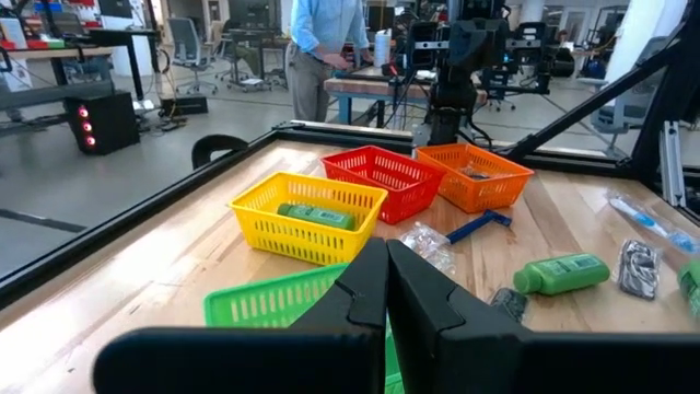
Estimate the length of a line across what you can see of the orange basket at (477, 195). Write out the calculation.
Real span ≈ 16.4 cm
Edge pixels: (417, 155), (516, 199)
Span in pixels = √((516 - 417)² + (199 - 155)²) = 108 px
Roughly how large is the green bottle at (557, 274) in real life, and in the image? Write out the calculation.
Real span ≈ 9.8 cm
Edge pixels: (514, 283), (606, 266)
Span in pixels = √((606 - 514)² + (283 - 266)²) = 94 px
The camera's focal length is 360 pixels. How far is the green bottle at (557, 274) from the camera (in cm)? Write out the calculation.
Depth = focal length × real span / span in pixels = 360 × 9.8 / 94 = 37.5 cm
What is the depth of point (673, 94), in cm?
59.4
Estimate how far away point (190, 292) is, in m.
0.340
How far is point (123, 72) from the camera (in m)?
3.695
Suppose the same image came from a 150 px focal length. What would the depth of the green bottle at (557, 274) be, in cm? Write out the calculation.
Depth = focal length × real span / span in pixels = 150 × 9.8 / 94 = 15.6 cm
